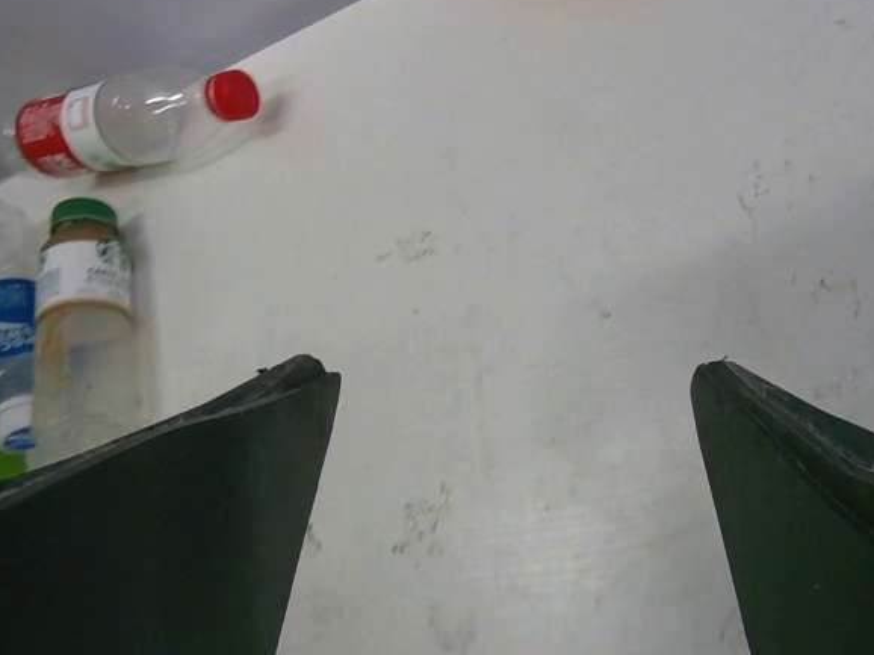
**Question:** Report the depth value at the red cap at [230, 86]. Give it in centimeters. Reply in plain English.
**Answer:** The range from the camera to the red cap at [230, 86] is 41.4 centimeters.

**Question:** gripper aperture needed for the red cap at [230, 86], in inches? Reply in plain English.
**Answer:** The real width of the red cap at [230, 86] is roughly 1.2 inches.

